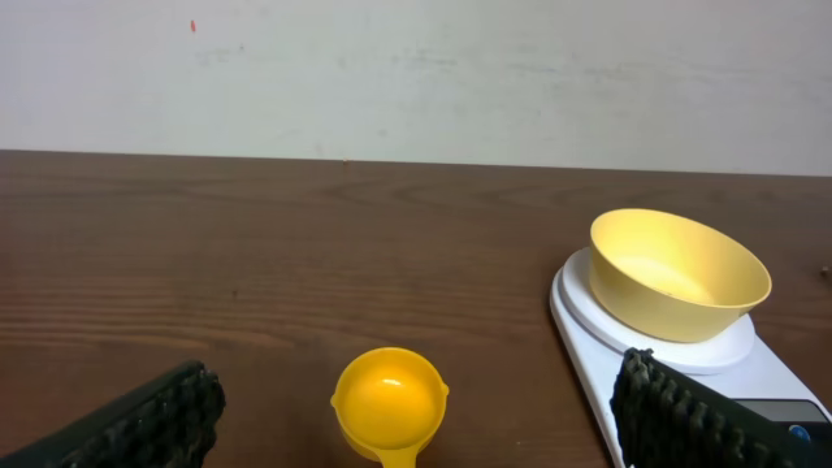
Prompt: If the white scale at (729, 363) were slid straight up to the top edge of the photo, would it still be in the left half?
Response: No.

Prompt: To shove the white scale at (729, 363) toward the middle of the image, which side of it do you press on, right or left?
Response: Right.

